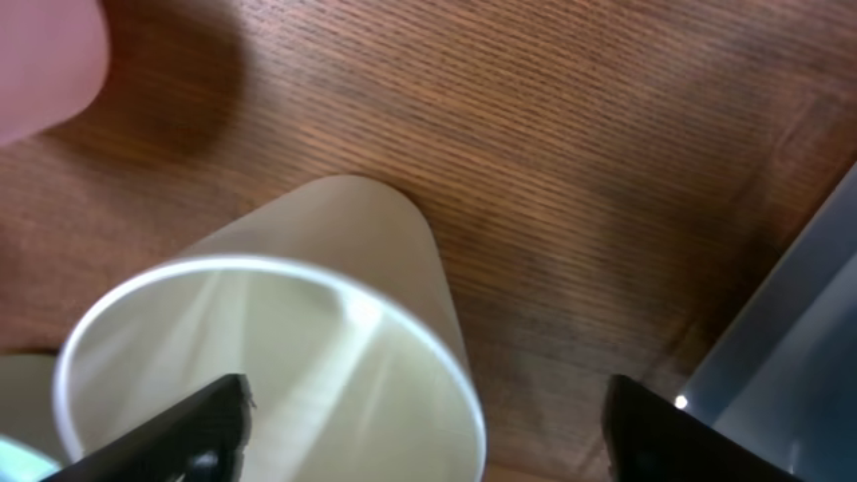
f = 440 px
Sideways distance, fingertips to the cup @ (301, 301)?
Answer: Left 4.4 centimeters
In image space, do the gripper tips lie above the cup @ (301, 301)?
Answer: No
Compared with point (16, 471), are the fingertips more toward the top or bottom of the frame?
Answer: Top
